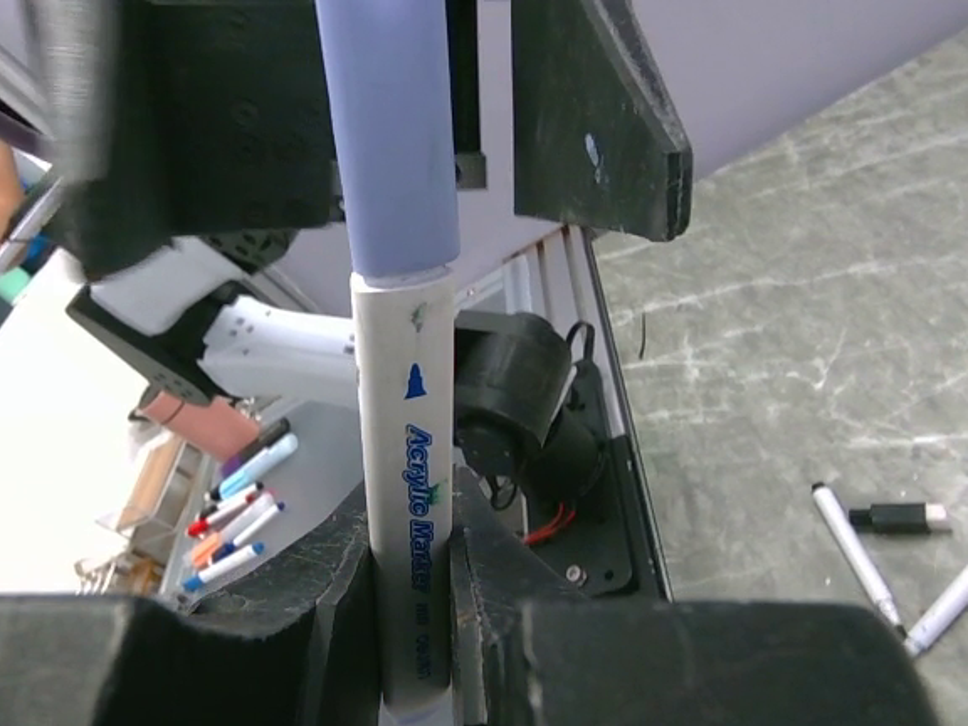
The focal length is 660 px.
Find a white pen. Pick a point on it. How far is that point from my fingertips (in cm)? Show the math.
Where the fingertips would meet: at (418, 481), depth ≈ 14.9 cm
White pen: at (861, 563), depth ≈ 32.5 cm
Forward = object depth - fingertip depth = 32.5 - 14.9 = 17.6 cm
Right of the fingertips ≈ 21.3 cm
Down from the fingertips ≈ 6.3 cm
Distance = sqrt(forward^2 + right^2 + down^2) = sqrt(17.6^2 + 21.3^2 + 6.3^2) = 28.3 cm
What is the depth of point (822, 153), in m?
0.51
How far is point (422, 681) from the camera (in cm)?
11.2
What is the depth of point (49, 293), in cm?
244.3
